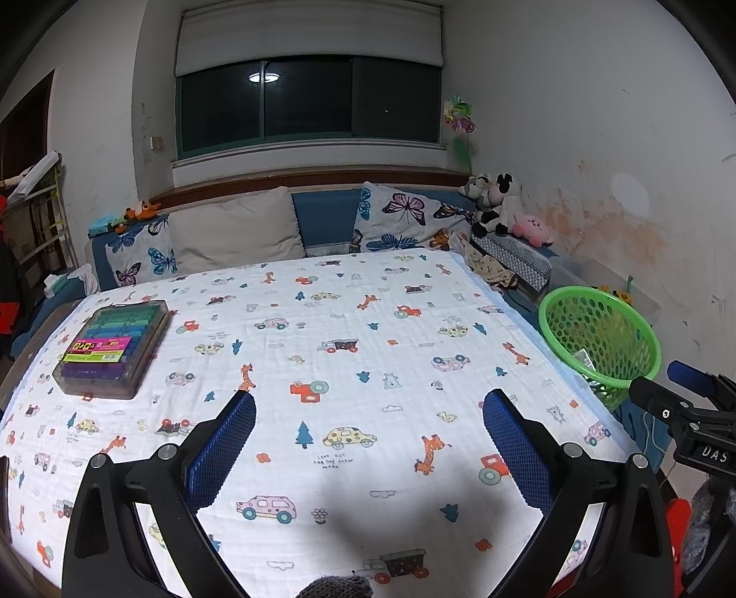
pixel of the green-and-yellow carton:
No green-and-yellow carton in view
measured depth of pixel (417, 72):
63.0 in
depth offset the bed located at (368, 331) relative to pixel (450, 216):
-35.3 in
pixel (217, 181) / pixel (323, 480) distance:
70.5 in
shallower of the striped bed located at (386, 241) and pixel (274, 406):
Not visible
